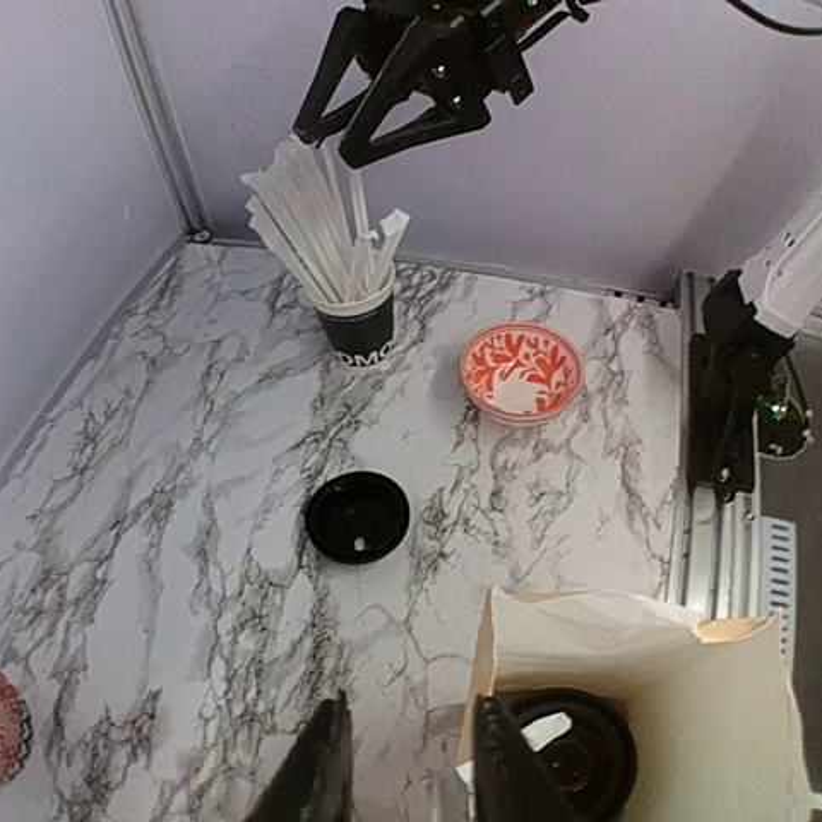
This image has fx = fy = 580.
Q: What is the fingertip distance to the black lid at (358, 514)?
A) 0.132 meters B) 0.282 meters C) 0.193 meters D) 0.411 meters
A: D
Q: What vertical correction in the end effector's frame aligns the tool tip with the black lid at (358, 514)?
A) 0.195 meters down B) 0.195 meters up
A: A
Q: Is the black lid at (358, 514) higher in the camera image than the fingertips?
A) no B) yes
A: B
